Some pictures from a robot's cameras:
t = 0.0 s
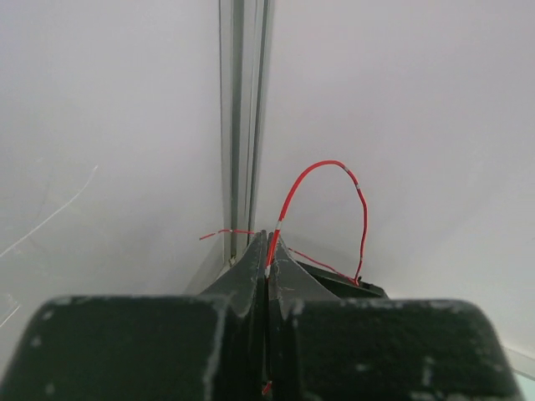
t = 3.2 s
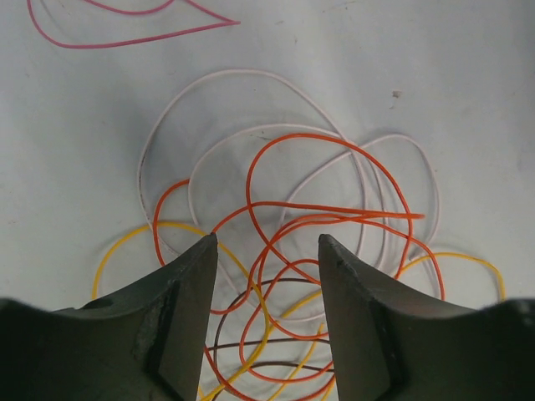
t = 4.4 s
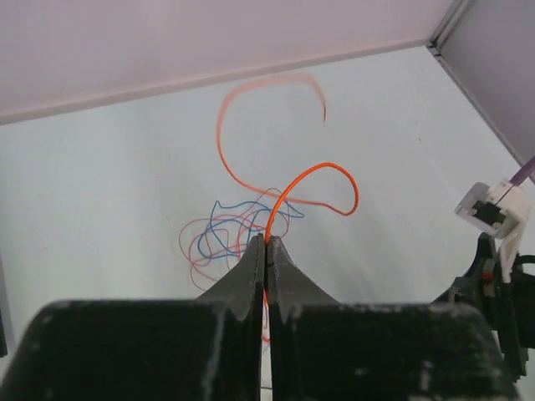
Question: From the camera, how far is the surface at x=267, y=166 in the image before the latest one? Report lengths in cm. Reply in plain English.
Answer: Maybe 17.0 centimeters.

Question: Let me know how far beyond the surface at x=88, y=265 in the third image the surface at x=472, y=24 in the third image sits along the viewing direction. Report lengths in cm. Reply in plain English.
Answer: Roughly 26.2 centimeters farther from the camera.

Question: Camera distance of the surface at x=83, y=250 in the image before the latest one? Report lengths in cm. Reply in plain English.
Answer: Close to 17.6 centimeters.

